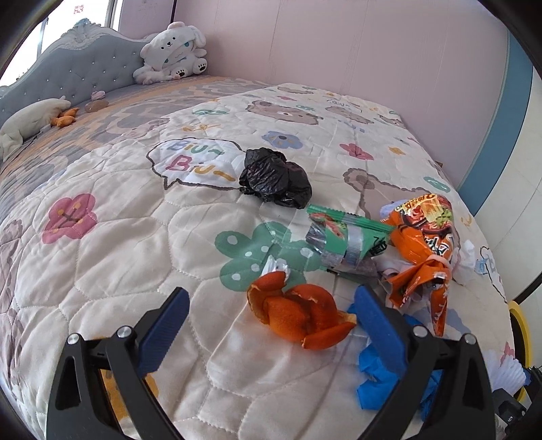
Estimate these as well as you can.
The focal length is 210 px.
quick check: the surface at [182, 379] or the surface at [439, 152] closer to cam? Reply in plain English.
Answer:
That would be the surface at [182, 379].
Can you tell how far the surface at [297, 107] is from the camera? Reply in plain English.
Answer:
68.0 centimetres or so.
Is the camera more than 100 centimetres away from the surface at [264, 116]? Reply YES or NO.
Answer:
NO.
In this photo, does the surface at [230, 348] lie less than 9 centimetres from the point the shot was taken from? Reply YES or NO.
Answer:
NO.
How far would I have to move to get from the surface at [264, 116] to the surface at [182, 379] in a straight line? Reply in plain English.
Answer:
They're about 55.0 centimetres apart.
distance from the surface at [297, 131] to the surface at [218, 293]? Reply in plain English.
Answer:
Straight line: 40.8 centimetres.
